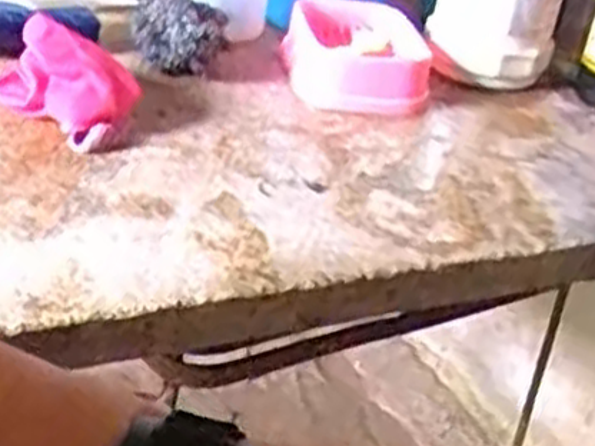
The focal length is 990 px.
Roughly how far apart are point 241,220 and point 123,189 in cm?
7.0

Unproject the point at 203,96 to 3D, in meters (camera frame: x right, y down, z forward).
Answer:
(-0.066, -0.089, 0.695)

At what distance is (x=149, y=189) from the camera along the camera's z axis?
1.847 feet

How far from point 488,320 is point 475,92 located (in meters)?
0.39

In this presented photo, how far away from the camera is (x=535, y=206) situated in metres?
0.62

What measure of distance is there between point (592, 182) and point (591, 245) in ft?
0.28

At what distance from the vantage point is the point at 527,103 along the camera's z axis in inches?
31.12

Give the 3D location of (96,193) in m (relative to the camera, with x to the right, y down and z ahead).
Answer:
(-0.111, -0.016, 0.540)

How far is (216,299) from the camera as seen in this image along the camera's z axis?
478 mm

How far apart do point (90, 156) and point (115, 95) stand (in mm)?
53

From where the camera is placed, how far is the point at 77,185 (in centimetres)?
54.5

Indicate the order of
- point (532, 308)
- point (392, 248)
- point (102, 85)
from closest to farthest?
point (392, 248) < point (102, 85) < point (532, 308)

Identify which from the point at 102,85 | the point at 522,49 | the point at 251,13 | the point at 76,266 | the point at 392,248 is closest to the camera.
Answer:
the point at 76,266

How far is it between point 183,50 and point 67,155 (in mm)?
159

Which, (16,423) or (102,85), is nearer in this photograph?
(16,423)

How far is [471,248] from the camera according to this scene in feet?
1.83

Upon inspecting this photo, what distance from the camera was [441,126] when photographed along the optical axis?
715 mm

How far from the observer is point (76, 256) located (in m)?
0.49

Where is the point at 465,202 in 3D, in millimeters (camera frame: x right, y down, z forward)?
(102, -13, 615)

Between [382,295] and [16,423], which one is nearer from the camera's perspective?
[16,423]

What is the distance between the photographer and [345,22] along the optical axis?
2.636 feet

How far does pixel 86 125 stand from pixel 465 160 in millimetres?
250

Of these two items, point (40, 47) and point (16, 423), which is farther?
point (40, 47)
